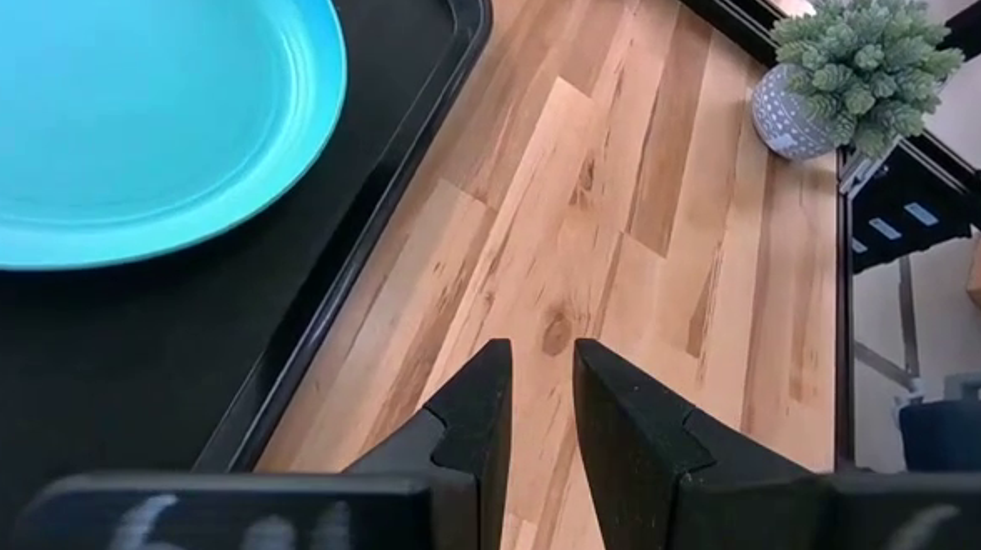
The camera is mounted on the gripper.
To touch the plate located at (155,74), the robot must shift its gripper 19.3 cm left, 5.7 cm up and 20.5 cm forward.
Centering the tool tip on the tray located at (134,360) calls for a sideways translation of 17.4 cm left.
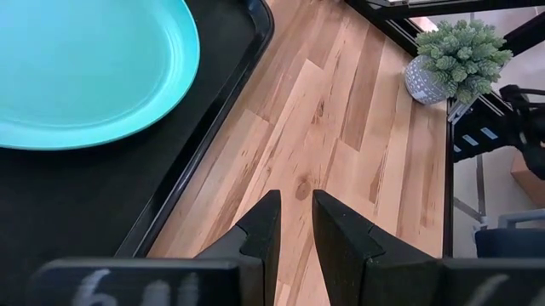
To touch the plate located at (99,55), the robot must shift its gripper 19.1 cm left, 5.6 cm up and 20.2 cm forward.
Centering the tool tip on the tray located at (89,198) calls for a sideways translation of 17.2 cm left.
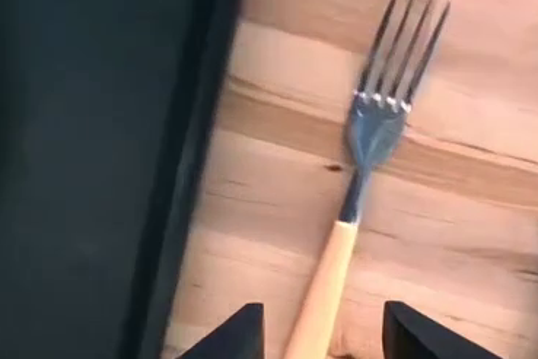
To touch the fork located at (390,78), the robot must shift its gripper 3.4 cm right, 5.0 cm up and 11.1 cm forward.
